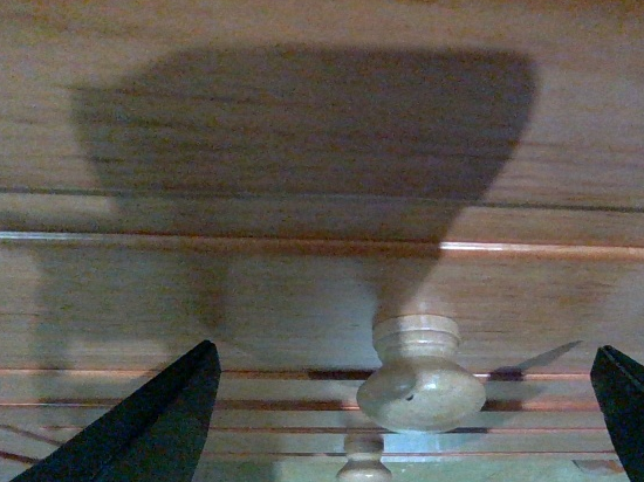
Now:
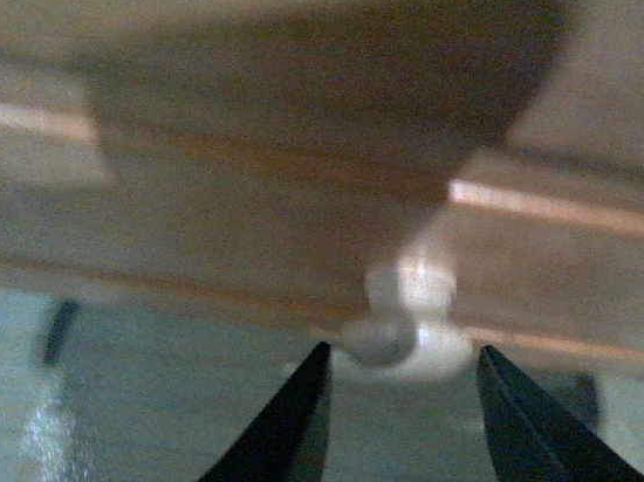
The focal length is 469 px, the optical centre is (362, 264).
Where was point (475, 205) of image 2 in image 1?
moved
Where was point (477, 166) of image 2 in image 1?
moved
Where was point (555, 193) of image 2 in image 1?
moved
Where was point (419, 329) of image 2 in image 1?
moved
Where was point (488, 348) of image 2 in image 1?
on the gripper
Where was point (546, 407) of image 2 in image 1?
on the gripper
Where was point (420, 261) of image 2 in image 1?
moved
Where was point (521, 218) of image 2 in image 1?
moved
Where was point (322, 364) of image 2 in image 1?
on the gripper
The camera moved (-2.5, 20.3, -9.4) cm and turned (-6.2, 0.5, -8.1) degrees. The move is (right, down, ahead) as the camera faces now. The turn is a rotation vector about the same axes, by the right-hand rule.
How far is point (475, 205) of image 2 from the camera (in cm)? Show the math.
Match in image 1: it moved, so can't triangulate
Depth by eye ≈ 7.6 cm
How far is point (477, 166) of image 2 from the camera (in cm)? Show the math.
Match in image 1: it moved, so can't triangulate
Depth by eye ≈ 6.9 cm
